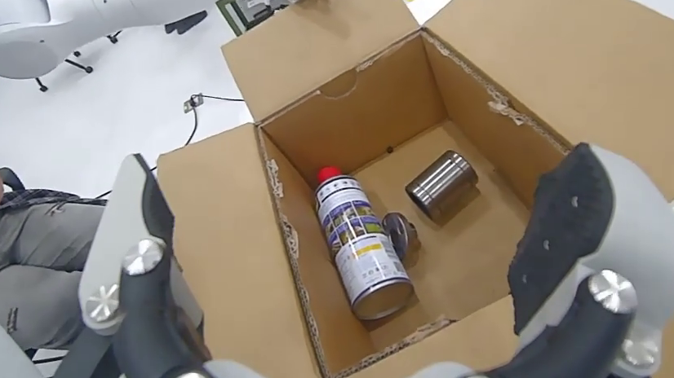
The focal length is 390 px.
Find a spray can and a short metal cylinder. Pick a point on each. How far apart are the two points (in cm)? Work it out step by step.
Spray can: at (377, 284), depth ≈ 36.2 cm
Short metal cylinder: at (446, 182), depth ≈ 42.7 cm
Difference in the image plane ≈ 11.9 cm
Depth difference = 42.7 - 36.2 = 6.5 cm
Straight-line distance = √(difference in the image plane² + depth difference²) = √(11.9² + 6.5²) = 13.6 cm
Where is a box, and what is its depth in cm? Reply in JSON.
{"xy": [537, 63], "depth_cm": 33.5}
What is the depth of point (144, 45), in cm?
298.5
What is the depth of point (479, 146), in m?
0.479
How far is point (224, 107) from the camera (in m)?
2.032
